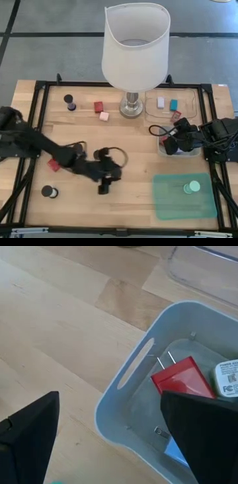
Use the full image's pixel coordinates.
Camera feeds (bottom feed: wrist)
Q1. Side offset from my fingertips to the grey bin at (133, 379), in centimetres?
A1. 3.2 cm right

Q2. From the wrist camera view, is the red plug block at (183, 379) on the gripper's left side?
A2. No

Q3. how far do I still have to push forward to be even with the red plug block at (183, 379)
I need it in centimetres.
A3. Roughly 9.8 cm

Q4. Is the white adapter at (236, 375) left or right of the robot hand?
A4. Right

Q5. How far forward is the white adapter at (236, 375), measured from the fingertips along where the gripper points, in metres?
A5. Roughly 0.076 m

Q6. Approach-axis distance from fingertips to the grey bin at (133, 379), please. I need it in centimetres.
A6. Roughly 11.1 cm

